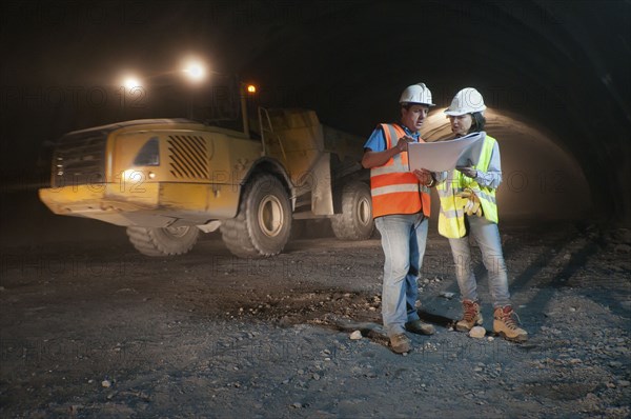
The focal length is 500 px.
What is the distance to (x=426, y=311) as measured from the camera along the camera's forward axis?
3.95m

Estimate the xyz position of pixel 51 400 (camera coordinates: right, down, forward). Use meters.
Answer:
(-1.35, 0.98, 2.54)

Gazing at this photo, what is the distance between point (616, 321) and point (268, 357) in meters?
2.42

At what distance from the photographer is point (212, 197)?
6086mm

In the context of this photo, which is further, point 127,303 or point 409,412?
point 127,303

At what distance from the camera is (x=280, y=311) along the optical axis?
405 cm

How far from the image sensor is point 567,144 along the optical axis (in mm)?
13141

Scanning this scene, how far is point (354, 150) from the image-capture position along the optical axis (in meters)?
9.73

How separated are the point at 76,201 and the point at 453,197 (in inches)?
171

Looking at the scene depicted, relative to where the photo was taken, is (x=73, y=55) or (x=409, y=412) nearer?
(x=409, y=412)

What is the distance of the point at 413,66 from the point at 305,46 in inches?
117

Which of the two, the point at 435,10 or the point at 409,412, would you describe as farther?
the point at 435,10

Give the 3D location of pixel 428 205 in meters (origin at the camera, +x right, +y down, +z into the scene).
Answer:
(0.73, -0.02, 3.21)

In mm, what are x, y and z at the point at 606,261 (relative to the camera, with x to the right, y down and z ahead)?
(3495, 626, 5977)

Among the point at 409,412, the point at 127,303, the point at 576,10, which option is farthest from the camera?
the point at 576,10

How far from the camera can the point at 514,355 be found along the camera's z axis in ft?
9.55

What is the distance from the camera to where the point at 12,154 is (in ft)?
28.5

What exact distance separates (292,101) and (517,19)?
16.9ft

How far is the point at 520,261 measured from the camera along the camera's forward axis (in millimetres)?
6055

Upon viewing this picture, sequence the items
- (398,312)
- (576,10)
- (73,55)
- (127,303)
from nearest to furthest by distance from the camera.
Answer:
(398,312)
(127,303)
(576,10)
(73,55)

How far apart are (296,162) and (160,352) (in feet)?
17.3

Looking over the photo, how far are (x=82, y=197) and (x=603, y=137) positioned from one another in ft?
28.1

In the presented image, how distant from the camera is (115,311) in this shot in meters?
4.15
